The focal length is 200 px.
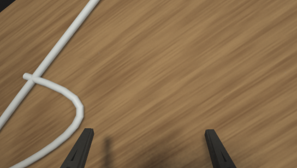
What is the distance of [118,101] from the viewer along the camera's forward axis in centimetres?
17.3

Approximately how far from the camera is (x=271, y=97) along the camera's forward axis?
15.0cm

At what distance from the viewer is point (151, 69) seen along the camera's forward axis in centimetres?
16.8

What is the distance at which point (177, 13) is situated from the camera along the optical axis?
6.54 inches

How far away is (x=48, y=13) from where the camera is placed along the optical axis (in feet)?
0.622

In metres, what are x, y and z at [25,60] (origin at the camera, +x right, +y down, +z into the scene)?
(-0.116, -0.022, 0.192)

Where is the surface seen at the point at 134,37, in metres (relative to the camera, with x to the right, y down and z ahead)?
(-0.012, -0.040, 0.173)

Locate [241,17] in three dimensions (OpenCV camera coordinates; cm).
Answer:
(7.4, -5.3, 15.6)

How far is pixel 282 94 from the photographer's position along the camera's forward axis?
0.148 meters

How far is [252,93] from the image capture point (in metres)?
0.152

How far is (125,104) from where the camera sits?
17.1 cm

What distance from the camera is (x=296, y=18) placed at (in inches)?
5.84
